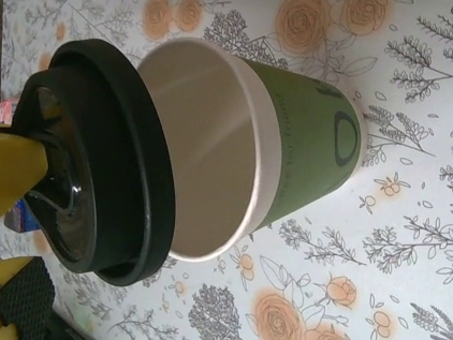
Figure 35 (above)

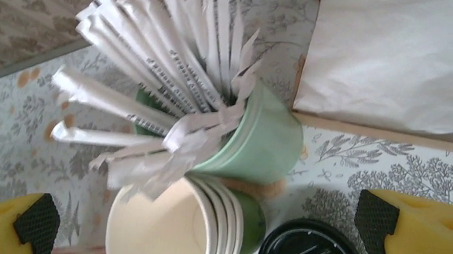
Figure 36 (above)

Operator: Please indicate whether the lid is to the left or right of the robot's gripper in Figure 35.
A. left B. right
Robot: A. left
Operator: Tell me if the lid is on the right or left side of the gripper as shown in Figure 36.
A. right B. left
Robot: A. right
